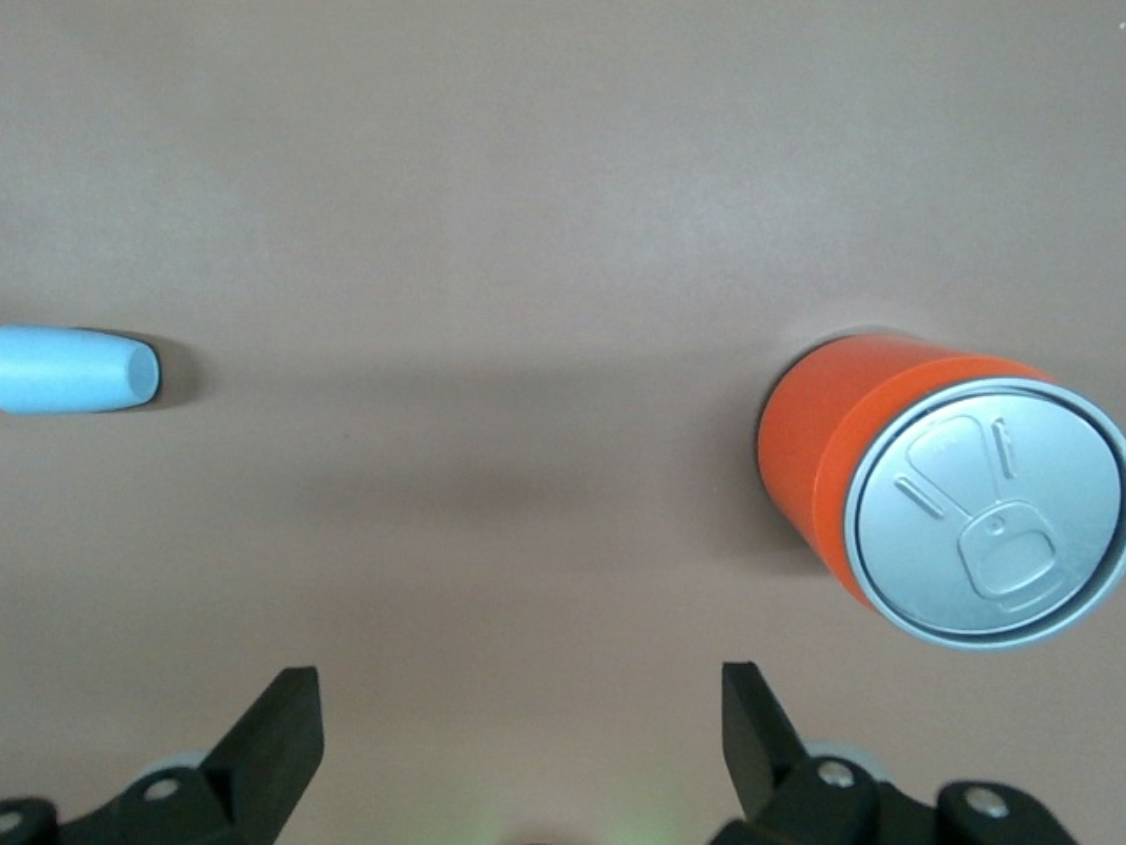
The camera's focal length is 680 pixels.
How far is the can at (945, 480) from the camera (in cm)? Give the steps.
Actual size ≈ 17.0 cm
Endpoints: (912, 632), (973, 354)
Size in the image = √((973 - 912)² + (632 - 354)²) = 285 px
Depth = focal length · actual size / size in the image = 680 · 17.0 / 285 = 40.6 cm
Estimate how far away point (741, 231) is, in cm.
55.6
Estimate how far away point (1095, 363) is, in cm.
55.9
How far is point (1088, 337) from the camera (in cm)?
55.5
